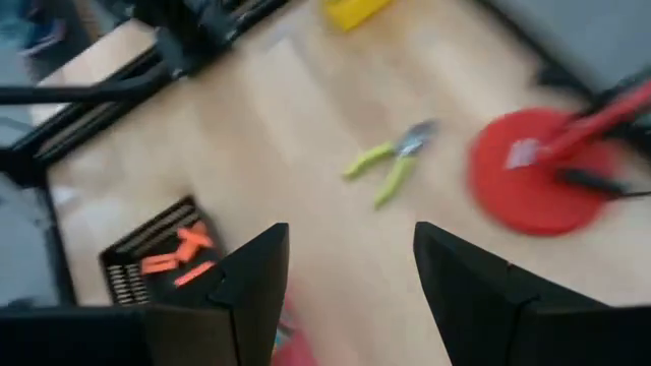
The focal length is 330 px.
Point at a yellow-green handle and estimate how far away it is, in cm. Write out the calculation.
Location: (405, 162)
Opposite edges: (380, 206), (409, 156)
Apparent size = √((409 - 380)² + (206 - 156)²) = 58 px
Physical size ≈ 7.6 cm
Depth = focal length · physical size / apparent size = 330 · 7.6 / 58 = 43.2 cm
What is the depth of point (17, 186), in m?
0.535
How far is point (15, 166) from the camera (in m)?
0.538
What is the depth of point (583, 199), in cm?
34.6
